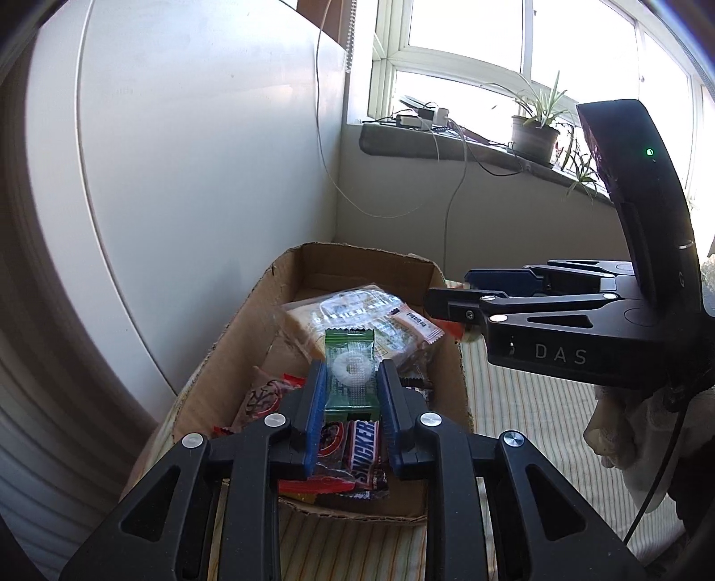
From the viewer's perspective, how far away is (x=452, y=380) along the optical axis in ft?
0.611

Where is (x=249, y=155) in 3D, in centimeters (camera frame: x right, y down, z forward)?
(-11.9, -16.4, 27.3)

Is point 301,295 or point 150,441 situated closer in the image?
point 150,441

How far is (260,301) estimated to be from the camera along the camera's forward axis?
0.242 metres

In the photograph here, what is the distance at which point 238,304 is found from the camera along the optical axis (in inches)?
13.01

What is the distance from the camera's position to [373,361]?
12.7cm

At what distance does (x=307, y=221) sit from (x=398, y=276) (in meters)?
0.282

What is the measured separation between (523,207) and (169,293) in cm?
74.7

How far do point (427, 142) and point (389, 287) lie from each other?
45.1 centimetres

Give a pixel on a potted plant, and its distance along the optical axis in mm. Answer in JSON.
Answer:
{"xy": [536, 130], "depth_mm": 485}

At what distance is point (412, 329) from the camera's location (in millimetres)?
228

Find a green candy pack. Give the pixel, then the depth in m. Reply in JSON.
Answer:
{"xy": [350, 373], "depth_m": 0.123}

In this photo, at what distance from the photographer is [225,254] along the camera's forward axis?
281mm

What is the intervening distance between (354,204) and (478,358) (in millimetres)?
547

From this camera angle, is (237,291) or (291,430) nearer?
(291,430)

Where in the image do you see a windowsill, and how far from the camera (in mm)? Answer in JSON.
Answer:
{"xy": [452, 148], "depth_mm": 557}

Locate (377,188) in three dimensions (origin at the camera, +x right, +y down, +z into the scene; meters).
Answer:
(0.065, -0.275, 0.661)

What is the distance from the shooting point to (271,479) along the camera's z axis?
0.212ft

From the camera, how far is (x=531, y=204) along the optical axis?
0.573 meters

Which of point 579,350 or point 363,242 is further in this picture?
point 363,242

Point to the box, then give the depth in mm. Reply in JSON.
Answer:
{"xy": [210, 376], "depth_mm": 166}
